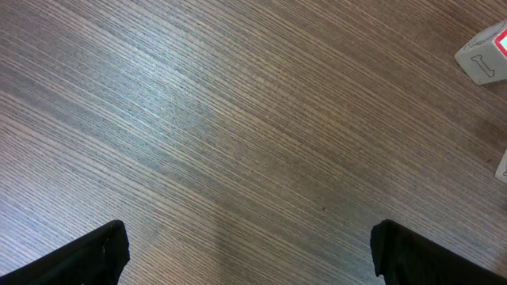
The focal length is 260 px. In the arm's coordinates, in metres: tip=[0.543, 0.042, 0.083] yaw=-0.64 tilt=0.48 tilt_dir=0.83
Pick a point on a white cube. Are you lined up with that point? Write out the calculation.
White cube: pixel (481, 58)
Spot straight below the gripper: (246, 191)
Offset right in the image: about 0.161 m
Offset up in the image: about 0.096 m
Image right, in the arm's axes = (cos(yaw), sin(yaw)) = (cos(-0.64), sin(-0.64)) = (0.802, -0.597)
Image up, in the arm's axes = (-sin(yaw), cos(yaw)) = (0.597, 0.802)
Move = offset right * image right + offset up * image up = 0.161 * (0.802, -0.597) + 0.096 * (0.597, 0.802) = (0.186, -0.019) m
New position = tip + move = (0.543, 0.042) + (0.186, -0.019) = (0.729, 0.023) m
Distance to move = sqrt(0.186^2 + (-0.019)^2) = 0.187 m
Lined up (within 0.02 m)? 0.187 >= 0.02, so no
